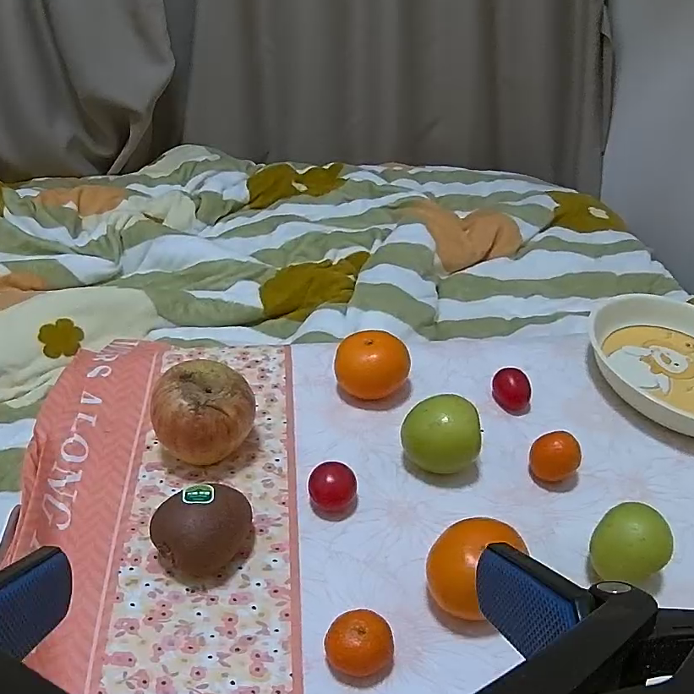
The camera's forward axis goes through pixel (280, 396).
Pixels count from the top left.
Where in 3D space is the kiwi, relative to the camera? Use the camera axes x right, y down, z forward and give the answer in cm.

(-4.1, 6.6, 35.2)

